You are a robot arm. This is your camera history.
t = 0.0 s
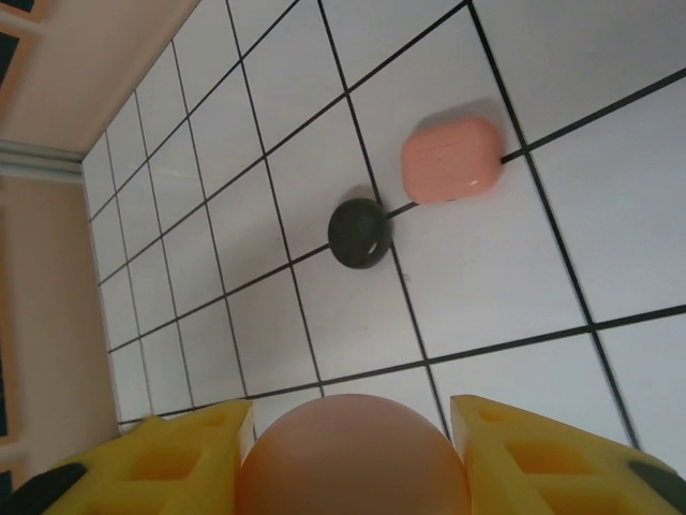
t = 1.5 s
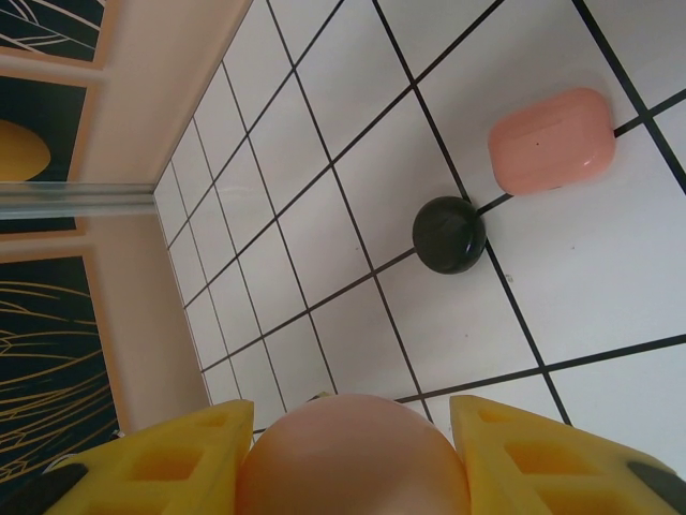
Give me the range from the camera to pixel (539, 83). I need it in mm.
227
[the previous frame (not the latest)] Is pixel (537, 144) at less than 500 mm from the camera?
Yes
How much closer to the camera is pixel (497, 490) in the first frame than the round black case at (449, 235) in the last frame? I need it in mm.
193
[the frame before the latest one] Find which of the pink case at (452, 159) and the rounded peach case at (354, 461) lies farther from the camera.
pink case
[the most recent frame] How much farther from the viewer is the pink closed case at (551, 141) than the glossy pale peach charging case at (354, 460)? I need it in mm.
128
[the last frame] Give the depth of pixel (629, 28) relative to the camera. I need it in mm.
195
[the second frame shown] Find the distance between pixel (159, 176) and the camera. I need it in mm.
677
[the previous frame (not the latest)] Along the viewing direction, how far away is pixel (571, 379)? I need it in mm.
219
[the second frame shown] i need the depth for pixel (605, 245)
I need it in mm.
213
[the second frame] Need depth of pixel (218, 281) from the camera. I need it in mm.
550
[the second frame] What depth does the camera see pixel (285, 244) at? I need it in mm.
426
